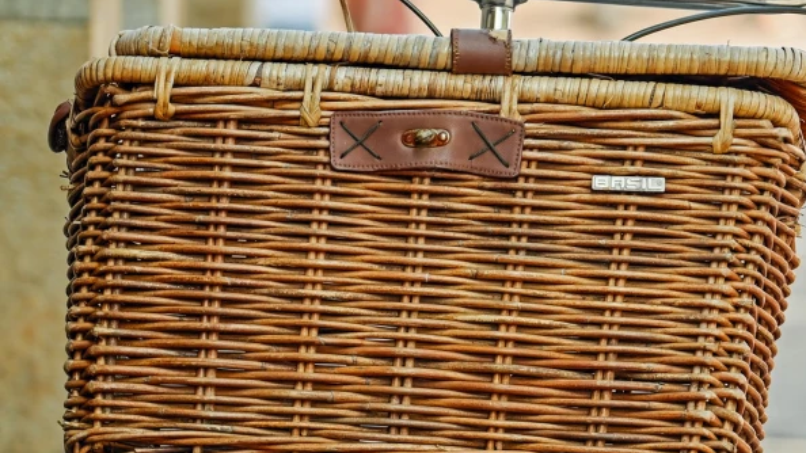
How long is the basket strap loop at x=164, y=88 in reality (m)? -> approximately 0.039 meters
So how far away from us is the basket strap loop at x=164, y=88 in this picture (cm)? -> approximately 149.7 centimeters
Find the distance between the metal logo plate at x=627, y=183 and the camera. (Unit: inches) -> approximately 58.8 inches
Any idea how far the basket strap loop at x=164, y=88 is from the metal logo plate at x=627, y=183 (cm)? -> approximately 29.8 centimeters
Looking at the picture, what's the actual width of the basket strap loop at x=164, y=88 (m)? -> approximately 0.011 meters
